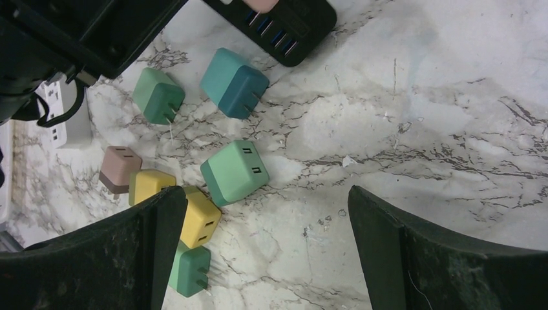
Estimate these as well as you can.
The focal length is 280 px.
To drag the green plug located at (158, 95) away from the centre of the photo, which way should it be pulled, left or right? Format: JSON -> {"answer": "left"}
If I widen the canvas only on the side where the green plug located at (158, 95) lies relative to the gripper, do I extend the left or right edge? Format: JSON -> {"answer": "left"}
